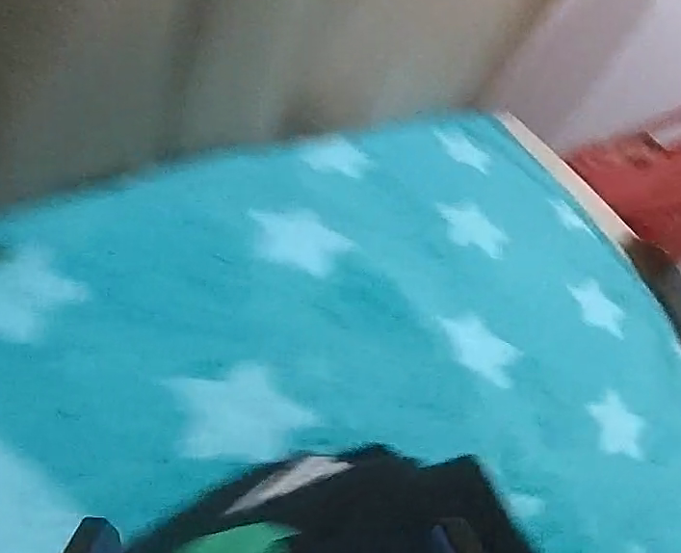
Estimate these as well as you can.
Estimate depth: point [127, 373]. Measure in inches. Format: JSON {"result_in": 8.9}
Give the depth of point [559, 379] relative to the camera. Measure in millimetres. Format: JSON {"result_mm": 339}
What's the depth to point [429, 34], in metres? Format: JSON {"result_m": 0.425}
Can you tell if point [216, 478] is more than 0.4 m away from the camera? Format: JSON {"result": false}
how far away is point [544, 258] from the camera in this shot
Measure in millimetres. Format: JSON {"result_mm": 421}
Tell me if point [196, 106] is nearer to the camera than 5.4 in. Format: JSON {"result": false}
